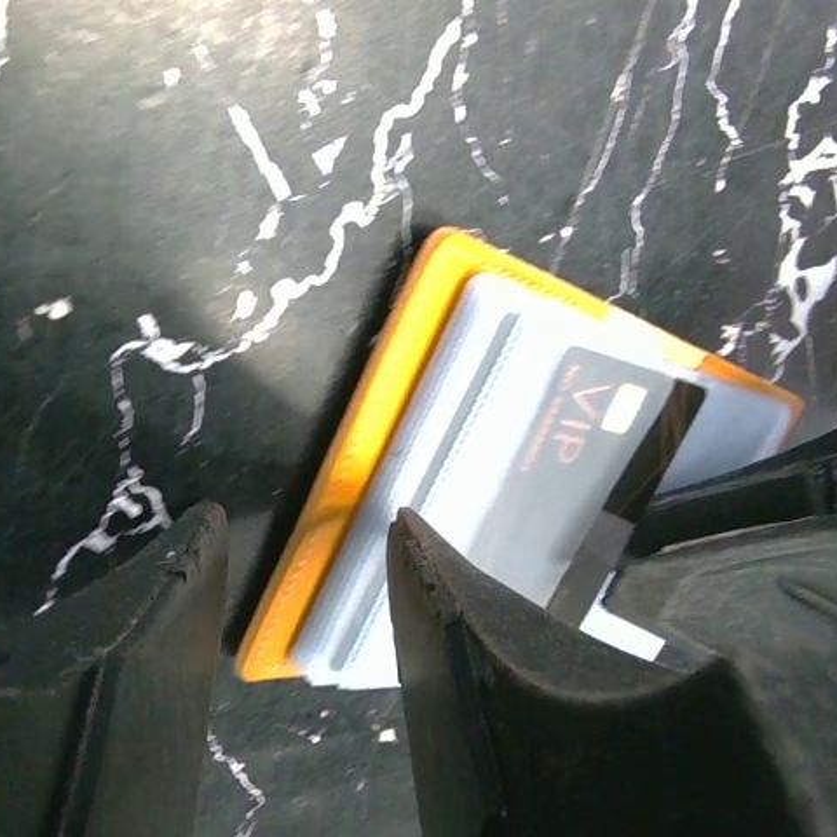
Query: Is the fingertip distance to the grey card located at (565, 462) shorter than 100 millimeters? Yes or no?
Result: Yes.
